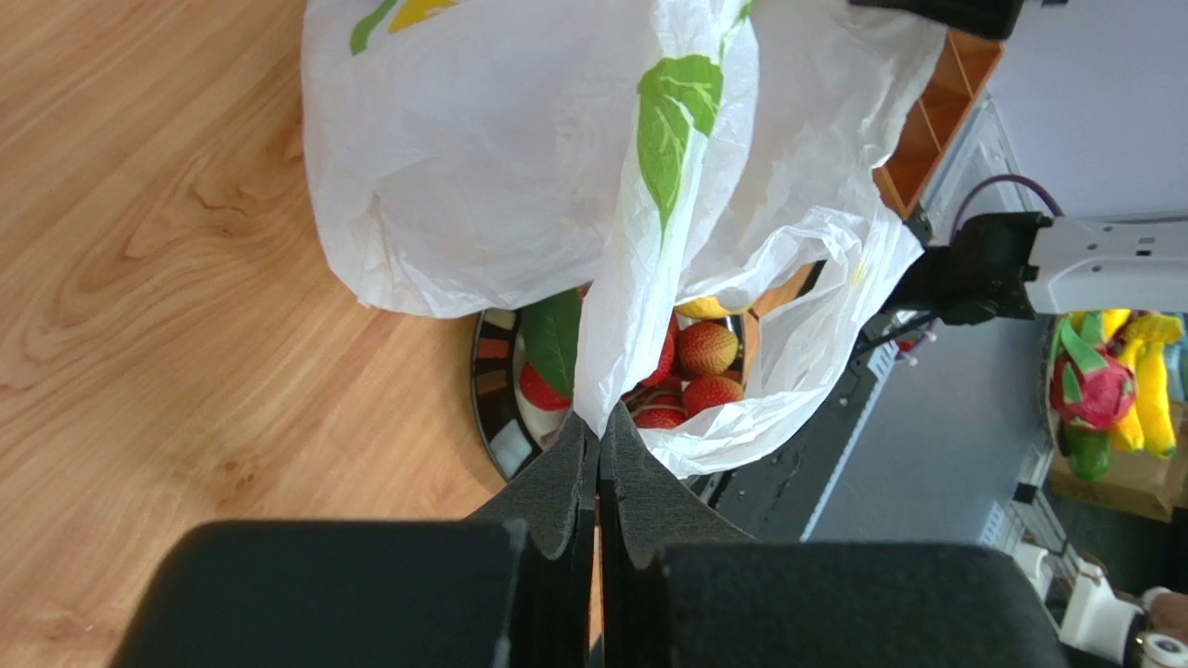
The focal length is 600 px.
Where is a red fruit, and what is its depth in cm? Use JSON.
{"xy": [711, 391], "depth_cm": 38.2}
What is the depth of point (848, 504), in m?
0.608
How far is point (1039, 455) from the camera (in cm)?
87.0
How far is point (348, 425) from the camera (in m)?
0.333
